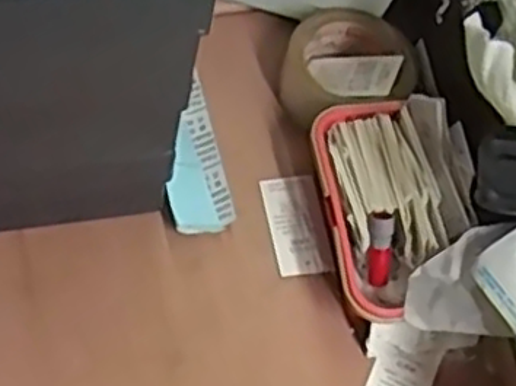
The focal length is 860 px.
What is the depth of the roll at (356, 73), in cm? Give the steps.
Endpoints: (279, 73), (417, 72)
True size ≈ 10.9 cm
Apparent size = √((417 − 279)² + (73 − 72)²) = 138 px
Distance from the camera = focal length × true size / apparent size = 860 × 10.9 / 138 = 67.9 cm
